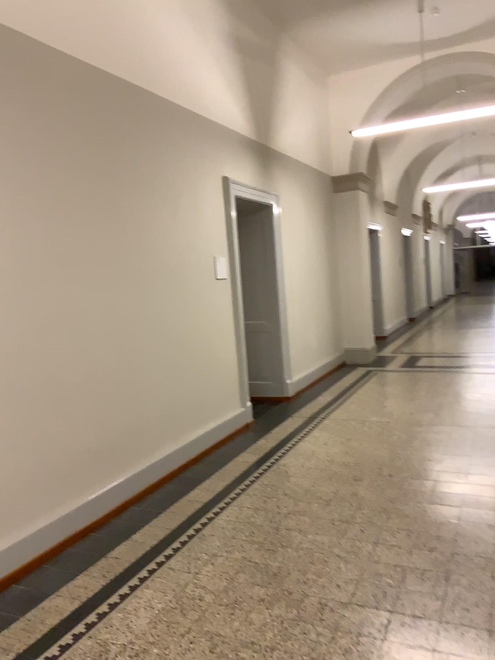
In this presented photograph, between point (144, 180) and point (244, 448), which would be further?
point (244, 448)

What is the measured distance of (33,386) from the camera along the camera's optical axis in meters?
3.16

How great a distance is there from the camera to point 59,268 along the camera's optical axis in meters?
3.38

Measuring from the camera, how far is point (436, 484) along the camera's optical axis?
3.70 meters

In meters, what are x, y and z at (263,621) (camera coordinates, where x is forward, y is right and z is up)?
(2.41, 0.07, -1.31)

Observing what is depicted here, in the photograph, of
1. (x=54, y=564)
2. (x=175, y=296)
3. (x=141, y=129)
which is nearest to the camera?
(x=54, y=564)

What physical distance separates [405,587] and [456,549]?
0.47 m

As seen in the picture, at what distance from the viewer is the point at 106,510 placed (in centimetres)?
359

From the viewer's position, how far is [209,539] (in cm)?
316

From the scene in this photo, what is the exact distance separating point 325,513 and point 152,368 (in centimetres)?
171

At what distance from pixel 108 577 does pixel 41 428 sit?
0.94m

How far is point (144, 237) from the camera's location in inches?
166

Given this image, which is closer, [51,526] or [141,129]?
[51,526]

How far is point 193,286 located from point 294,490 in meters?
1.98

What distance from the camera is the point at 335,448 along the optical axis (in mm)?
4574

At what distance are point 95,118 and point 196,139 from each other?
4.62 ft

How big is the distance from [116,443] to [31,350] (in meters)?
1.02

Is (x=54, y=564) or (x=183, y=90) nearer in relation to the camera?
(x=54, y=564)

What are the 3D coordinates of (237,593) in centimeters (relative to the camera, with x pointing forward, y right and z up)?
(263, -4, -130)

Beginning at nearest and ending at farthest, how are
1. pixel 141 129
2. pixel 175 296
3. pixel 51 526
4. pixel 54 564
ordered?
pixel 54 564 < pixel 51 526 < pixel 141 129 < pixel 175 296

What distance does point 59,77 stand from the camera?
11.3ft

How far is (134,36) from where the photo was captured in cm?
420

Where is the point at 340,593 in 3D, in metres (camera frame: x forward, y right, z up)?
(2.57, 0.44, -1.27)
